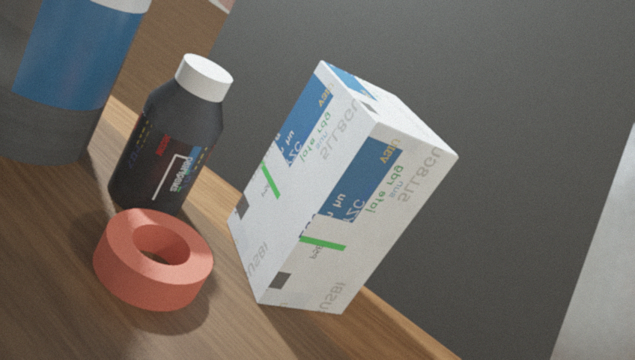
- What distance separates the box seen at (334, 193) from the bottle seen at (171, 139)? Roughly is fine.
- roughly 0.10 m
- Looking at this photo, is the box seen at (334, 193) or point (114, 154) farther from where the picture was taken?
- point (114, 154)
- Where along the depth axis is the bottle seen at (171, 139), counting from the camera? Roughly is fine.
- roughly 0.30 m
